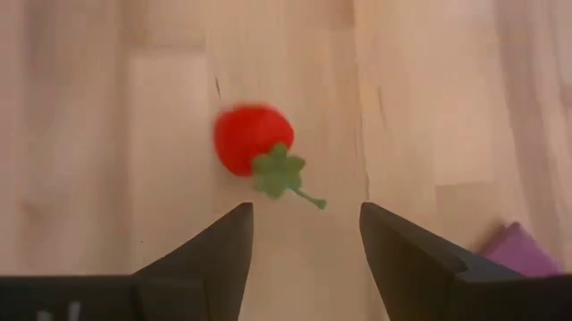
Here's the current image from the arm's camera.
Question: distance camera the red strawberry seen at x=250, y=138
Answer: Roughly 13.9cm

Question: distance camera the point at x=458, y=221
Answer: Roughly 18.6cm

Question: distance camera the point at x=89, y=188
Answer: Roughly 15.0cm

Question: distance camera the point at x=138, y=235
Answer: Roughly 15.2cm

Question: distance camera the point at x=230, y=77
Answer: Roughly 17.0cm

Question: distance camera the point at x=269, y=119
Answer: Roughly 14.4cm

